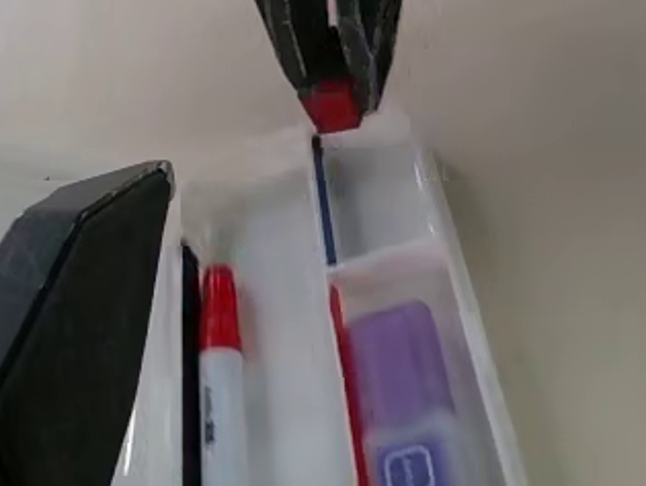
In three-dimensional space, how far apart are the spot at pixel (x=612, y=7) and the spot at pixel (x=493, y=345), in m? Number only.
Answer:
0.134
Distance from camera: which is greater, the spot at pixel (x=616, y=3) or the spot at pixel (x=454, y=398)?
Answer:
spot at pixel (x=616, y=3)
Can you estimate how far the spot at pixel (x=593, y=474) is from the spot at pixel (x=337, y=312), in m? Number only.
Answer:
0.082
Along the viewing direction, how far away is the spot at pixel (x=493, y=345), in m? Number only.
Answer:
0.225
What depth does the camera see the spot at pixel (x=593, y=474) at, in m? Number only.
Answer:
0.198
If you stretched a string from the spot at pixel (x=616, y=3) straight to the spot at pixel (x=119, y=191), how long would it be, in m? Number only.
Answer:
0.238
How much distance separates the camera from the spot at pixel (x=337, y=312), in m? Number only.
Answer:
0.240
